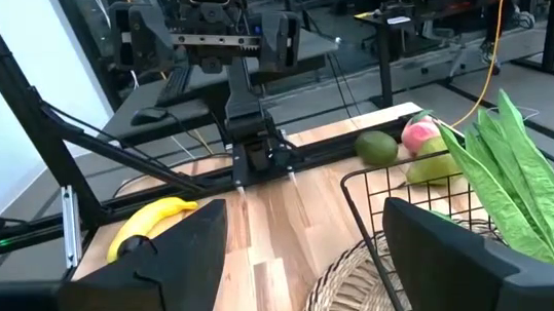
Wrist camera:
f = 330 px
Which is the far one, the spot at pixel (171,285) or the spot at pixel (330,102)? the spot at pixel (330,102)
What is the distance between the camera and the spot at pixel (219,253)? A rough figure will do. ~93 mm
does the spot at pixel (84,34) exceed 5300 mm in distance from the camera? nope
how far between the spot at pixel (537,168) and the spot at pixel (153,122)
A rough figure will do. ~925 mm
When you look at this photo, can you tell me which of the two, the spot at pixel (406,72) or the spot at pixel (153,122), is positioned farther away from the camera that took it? the spot at pixel (406,72)
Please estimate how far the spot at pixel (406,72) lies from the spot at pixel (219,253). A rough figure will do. ~3831 mm
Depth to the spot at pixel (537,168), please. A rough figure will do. ~330 mm
